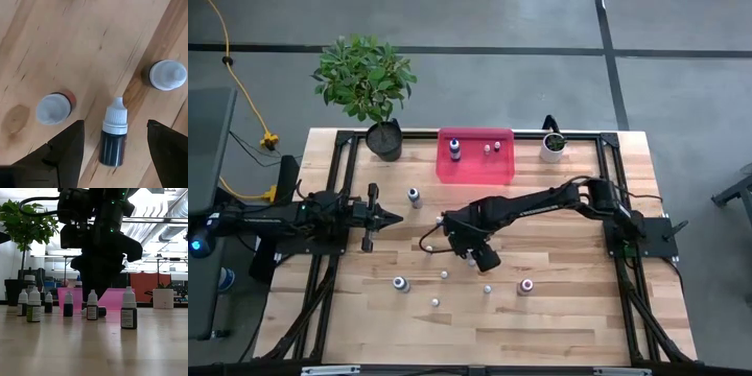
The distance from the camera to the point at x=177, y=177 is 7.1 cm.
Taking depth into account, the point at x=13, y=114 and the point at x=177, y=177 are 12.1 cm apart.
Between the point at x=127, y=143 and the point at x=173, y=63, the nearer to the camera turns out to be the point at x=173, y=63.
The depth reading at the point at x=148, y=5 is 13.0 cm.
